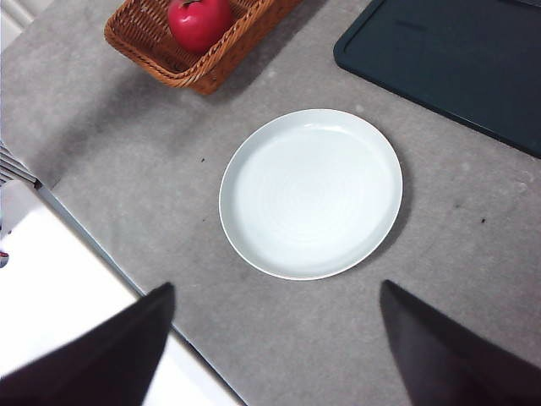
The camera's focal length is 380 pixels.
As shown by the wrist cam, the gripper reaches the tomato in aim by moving up.
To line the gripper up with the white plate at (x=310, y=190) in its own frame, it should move 3 cm right and 6 cm down.
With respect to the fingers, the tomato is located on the left.
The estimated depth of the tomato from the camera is 46 cm.
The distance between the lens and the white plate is 39 cm.
